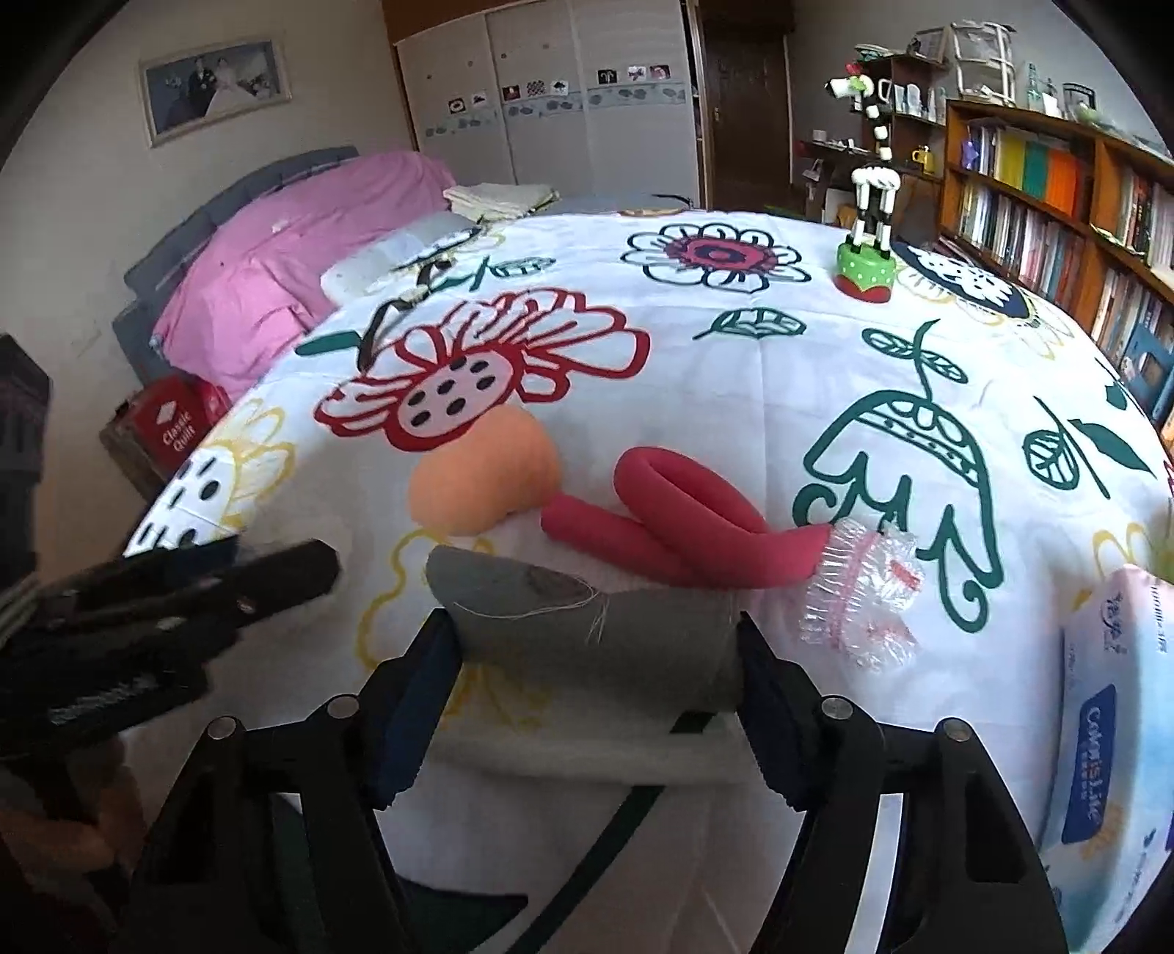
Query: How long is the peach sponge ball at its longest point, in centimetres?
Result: Roughly 5.5 cm at its longest.
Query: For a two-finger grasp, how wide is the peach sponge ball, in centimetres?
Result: Looks like 3.2 cm.
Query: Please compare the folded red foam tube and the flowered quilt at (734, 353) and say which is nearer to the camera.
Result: The folded red foam tube.
